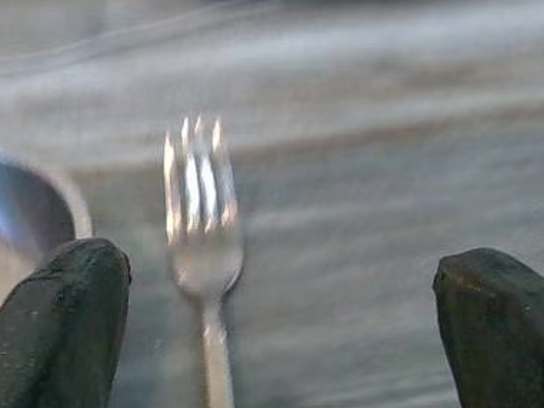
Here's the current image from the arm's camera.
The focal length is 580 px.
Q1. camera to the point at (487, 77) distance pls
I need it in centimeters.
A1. Roughly 27.5 centimeters.

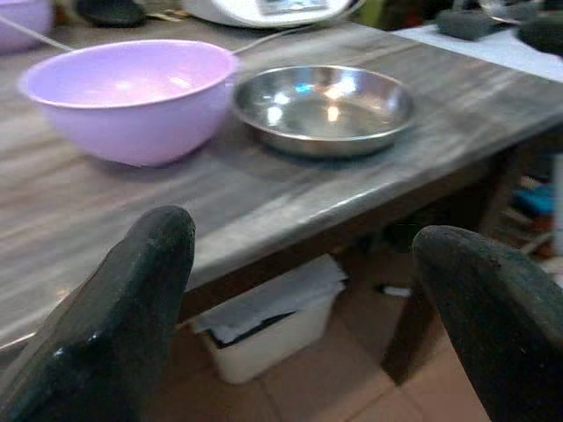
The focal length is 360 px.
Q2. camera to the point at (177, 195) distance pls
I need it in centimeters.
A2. Roughly 23.2 centimeters.

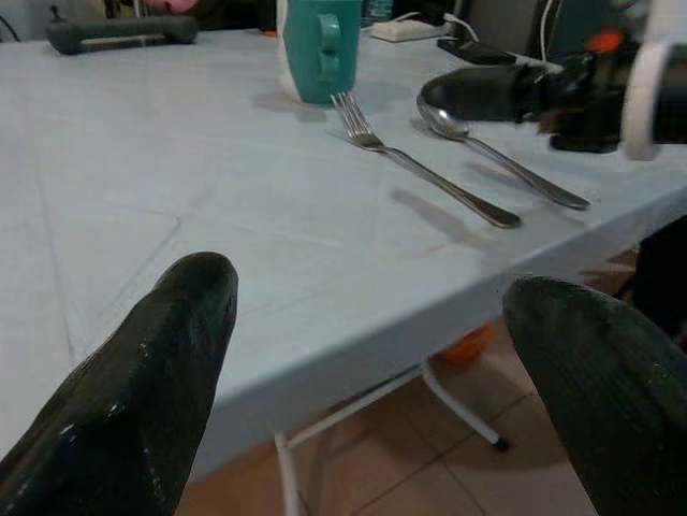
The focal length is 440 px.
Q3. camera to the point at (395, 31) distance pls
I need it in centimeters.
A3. Roughly 76.9 centimeters.

